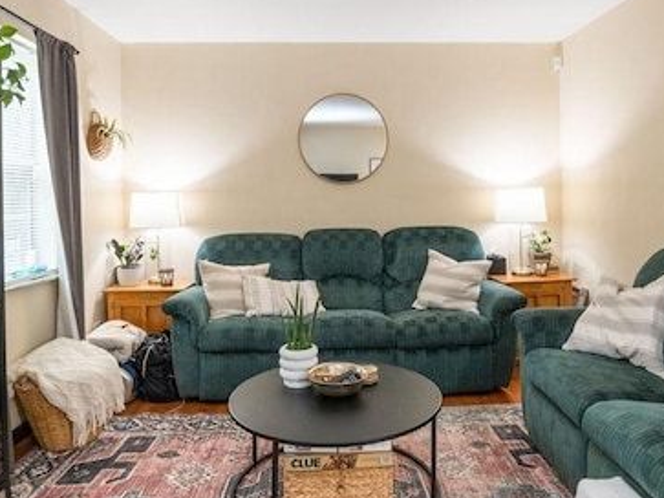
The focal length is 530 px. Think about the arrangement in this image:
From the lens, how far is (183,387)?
342cm

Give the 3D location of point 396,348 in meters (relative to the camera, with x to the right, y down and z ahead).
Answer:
(0.41, 0.61, 3.38)

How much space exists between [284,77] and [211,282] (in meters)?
1.72

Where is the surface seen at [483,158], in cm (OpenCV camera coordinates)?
(123, -74, 421)

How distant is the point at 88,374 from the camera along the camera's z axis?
2916 mm

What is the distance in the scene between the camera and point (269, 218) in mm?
4247

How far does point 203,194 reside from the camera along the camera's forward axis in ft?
13.9

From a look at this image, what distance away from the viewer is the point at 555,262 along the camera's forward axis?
4.27 metres

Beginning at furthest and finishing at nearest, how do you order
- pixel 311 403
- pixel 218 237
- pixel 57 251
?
1. pixel 218 237
2. pixel 57 251
3. pixel 311 403

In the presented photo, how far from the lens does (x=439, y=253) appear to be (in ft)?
12.7

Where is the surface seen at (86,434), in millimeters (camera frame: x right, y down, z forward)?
(-1240, 933, 2870)

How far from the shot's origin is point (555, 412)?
2.37 metres

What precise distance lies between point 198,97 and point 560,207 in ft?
10.0

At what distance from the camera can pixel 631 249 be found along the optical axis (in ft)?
10.9

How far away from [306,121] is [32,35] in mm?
1916

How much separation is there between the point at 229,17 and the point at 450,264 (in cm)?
228

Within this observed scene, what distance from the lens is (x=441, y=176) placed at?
4218mm

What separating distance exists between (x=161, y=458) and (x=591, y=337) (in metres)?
2.14

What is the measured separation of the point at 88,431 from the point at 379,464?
165 centimetres

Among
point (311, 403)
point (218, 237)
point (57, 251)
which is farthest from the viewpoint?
point (218, 237)

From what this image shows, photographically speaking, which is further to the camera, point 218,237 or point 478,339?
point 218,237

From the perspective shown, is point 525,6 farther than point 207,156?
No

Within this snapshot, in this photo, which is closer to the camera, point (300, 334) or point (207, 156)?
point (300, 334)
